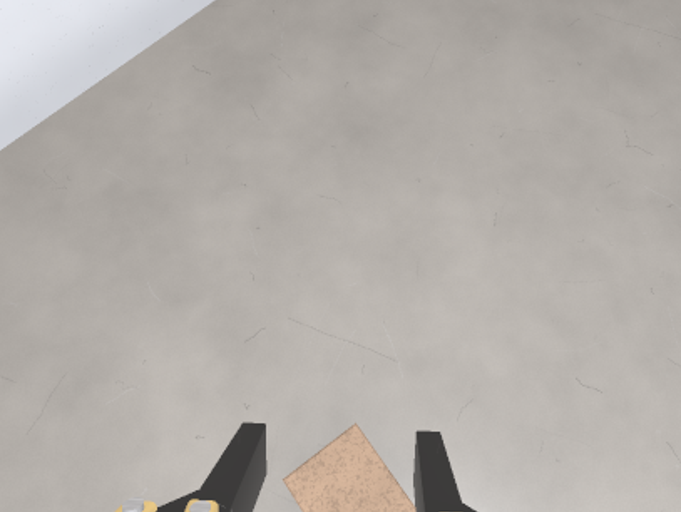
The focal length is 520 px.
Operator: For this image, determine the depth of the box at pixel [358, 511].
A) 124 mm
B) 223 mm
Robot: B
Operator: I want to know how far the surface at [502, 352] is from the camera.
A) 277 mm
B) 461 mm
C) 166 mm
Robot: A
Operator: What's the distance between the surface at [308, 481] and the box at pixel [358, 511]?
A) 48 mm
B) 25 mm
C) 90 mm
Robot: B
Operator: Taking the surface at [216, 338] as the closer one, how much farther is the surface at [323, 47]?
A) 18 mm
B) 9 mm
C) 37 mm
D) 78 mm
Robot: D
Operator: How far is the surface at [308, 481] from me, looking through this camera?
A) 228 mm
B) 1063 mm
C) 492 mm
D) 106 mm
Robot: A
